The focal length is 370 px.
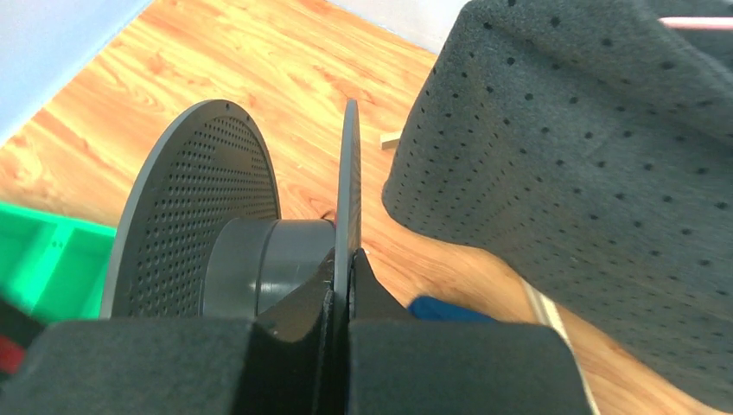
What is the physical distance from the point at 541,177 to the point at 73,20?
796 millimetres

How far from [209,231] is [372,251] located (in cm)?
38.1

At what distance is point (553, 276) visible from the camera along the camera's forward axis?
36.3 cm

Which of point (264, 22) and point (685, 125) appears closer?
point (685, 125)

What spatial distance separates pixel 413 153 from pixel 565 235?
142mm

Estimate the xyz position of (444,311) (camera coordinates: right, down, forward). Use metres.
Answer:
(0.103, 0.134, 0.467)

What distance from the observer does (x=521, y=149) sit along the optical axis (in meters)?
0.231

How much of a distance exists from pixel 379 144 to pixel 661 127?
16.30 inches

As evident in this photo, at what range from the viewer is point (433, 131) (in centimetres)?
29.4

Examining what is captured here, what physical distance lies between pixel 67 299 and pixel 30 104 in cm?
40.4

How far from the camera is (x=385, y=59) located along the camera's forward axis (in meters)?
0.628

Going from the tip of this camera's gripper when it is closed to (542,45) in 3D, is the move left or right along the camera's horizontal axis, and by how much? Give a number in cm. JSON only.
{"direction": "right", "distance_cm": 9.2}

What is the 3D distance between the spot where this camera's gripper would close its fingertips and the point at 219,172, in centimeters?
7.0

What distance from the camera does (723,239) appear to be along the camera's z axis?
0.659 ft

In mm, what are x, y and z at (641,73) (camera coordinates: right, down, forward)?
(115, -54, 151)

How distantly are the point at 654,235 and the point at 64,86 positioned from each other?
0.819 m

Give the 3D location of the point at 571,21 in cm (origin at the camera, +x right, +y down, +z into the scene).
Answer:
(8.9, -7.8, 15.6)

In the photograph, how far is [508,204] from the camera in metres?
0.302

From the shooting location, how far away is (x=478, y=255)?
52.1 centimetres

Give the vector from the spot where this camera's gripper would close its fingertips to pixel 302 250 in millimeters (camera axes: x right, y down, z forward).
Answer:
(-21, 0, 13)

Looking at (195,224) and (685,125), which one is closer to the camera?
(195,224)

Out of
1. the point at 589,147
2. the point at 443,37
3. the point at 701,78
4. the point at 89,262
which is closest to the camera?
the point at 701,78

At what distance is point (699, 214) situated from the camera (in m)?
0.202

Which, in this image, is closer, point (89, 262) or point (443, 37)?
point (89, 262)

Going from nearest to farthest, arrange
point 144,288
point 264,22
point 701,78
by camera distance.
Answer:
point 144,288
point 701,78
point 264,22

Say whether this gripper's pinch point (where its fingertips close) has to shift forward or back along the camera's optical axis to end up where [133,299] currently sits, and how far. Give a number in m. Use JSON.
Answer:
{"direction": "back", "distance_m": 0.041}

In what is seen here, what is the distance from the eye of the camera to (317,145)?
579 millimetres
